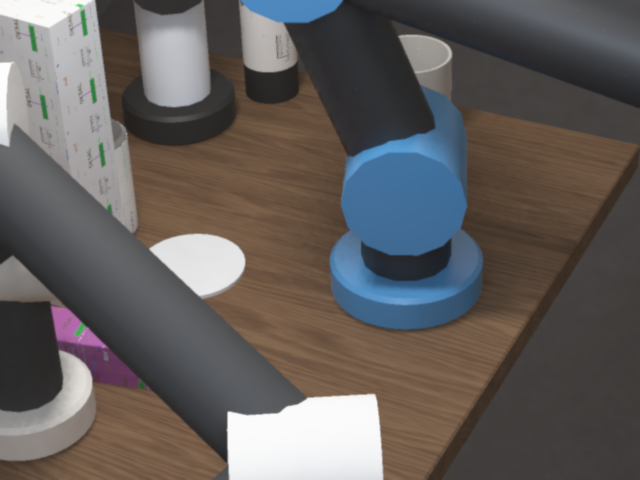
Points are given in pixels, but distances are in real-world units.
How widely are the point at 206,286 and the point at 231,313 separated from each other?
4.4cm

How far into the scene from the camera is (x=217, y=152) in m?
1.596

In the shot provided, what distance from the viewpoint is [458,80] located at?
10.192 feet

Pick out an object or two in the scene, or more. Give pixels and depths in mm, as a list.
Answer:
- coaster [203, 262]: 1426 mm

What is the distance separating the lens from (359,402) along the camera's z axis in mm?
925

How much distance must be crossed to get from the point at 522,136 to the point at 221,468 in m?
0.573

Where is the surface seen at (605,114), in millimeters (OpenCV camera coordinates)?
(559, -246, 2974)

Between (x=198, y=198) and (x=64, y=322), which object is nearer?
(x=64, y=322)

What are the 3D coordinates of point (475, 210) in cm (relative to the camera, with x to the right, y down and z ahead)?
(15.2, -2.9, 148.9)

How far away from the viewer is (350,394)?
1269 millimetres

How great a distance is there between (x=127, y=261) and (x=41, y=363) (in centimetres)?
27.4

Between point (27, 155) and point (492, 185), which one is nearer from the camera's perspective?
point (27, 155)

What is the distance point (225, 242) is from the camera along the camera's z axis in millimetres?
1452

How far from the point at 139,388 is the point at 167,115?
1.319 feet

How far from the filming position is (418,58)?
1.609m

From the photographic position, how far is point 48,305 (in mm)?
1189

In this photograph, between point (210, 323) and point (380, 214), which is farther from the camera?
point (380, 214)

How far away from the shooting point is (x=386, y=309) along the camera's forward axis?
1.323m
